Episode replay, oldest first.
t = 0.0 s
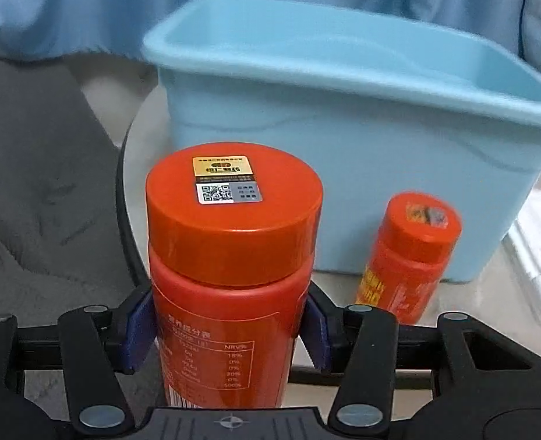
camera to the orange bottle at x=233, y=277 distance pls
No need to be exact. Approximately 10 centimetres
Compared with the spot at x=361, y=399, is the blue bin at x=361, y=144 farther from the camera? Yes
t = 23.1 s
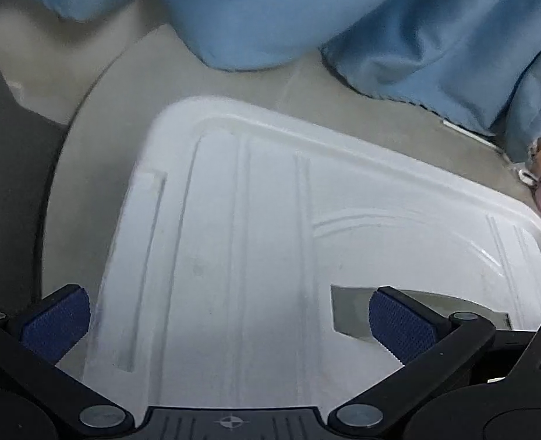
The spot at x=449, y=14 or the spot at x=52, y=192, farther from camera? The spot at x=449, y=14
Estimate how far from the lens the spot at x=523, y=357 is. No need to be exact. Approximately 8 centimetres
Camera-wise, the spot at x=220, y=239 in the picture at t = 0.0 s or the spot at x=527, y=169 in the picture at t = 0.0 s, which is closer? The spot at x=220, y=239 in the picture at t = 0.0 s
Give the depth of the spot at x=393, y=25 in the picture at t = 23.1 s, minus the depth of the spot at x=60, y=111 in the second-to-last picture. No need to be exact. -19 centimetres
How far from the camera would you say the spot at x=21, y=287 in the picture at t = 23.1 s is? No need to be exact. Approximately 57 centimetres
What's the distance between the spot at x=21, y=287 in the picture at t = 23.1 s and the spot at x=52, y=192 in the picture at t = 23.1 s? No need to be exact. Approximately 30 centimetres
